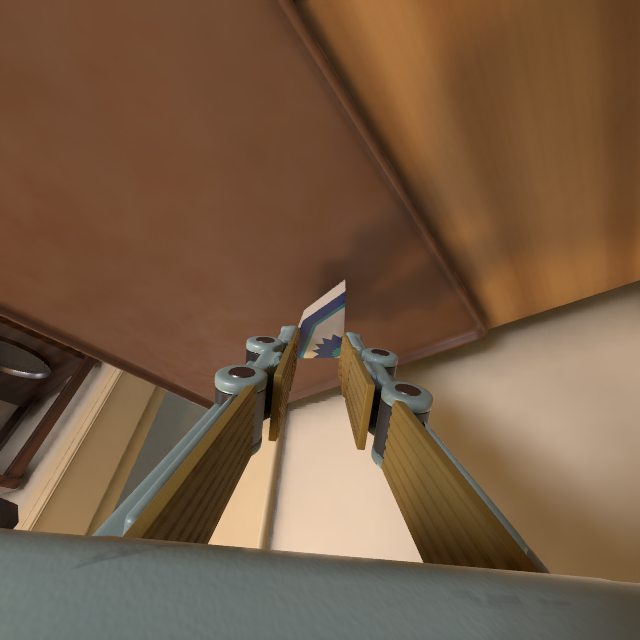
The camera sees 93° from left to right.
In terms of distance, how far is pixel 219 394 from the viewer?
11.7 centimetres

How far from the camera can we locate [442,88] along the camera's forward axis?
14.8cm

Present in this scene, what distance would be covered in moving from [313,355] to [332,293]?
6.3 cm

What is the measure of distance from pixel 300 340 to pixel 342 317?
1.59 inches

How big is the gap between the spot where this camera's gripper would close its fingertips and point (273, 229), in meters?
0.10

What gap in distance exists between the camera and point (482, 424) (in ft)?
0.85

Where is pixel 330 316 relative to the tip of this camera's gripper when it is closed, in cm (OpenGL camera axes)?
(0.7, 3.0, -0.6)

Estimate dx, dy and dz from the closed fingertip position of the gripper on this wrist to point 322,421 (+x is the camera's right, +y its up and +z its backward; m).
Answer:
(0.003, -0.098, -0.172)

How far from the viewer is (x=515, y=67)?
0.461 ft

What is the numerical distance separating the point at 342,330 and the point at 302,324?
29 millimetres

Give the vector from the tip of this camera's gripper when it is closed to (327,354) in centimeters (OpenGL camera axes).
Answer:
(0.6, 0.0, -3.8)

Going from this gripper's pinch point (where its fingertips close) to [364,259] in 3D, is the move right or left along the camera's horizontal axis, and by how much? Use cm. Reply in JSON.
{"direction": "right", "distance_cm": 3.3}

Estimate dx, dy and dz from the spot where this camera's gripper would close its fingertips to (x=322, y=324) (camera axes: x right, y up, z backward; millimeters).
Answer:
(2, 24, -12)

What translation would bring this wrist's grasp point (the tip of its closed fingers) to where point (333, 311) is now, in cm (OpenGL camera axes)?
(0.9, 3.3, -0.2)

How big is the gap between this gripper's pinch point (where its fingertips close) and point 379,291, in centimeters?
8.5

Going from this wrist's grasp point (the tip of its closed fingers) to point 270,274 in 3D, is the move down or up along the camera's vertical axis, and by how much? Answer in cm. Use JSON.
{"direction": "up", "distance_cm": 6.4}

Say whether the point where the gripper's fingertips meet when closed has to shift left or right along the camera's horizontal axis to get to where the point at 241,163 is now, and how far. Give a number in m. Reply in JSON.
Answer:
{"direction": "left", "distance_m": 0.046}

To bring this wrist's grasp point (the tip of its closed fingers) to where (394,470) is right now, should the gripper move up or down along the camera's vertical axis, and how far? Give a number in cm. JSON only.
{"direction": "down", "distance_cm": 2.8}

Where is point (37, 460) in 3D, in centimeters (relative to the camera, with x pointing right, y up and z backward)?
(-101.2, -50.3, -107.7)

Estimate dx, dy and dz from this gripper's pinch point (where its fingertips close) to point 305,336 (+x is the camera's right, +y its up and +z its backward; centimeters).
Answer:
(-1.0, 1.5, -2.3)
